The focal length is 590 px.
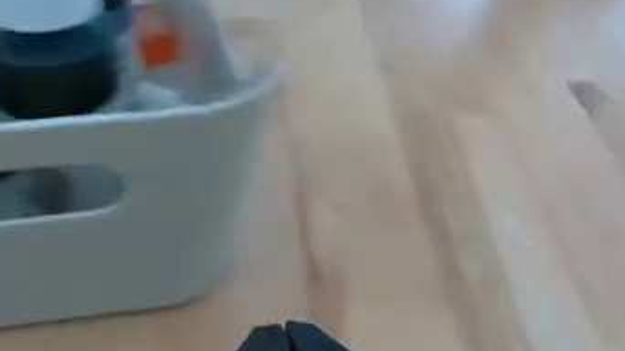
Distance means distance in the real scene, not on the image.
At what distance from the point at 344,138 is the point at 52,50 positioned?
145mm

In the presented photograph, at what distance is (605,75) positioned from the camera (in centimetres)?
33.1

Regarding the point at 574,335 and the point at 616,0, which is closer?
the point at 574,335

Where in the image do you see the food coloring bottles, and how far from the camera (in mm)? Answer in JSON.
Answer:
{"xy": [30, 10], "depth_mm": 129}

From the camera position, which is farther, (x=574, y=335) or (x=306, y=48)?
(x=306, y=48)

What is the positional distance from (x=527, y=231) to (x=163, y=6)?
19.0 cm

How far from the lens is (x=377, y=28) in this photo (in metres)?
0.335

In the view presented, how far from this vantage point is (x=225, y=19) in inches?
12.64

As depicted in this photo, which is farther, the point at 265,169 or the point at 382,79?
the point at 382,79

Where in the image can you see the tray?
(0, 212)

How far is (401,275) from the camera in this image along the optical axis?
209mm

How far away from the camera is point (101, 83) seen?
14.7 centimetres

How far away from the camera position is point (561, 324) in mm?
205

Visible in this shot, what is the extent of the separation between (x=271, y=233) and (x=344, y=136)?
0.220 feet

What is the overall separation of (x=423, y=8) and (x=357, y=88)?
9.8cm

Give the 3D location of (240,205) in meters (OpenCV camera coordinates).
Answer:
(-0.020, 0.008, 0.165)

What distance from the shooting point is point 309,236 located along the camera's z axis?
0.706 ft

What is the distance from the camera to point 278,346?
3.59 inches

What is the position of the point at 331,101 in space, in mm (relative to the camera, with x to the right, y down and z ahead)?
(8, -33, 279)
